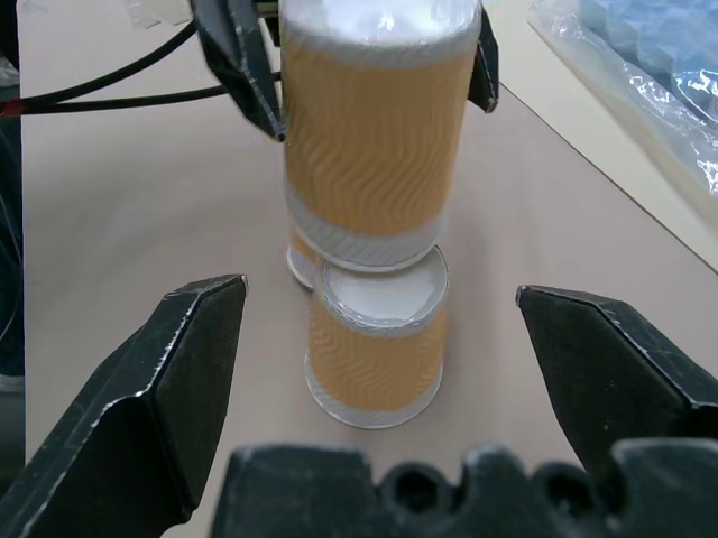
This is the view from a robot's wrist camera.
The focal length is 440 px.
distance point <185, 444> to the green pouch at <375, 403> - not found
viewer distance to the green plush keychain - no green plush keychain in view
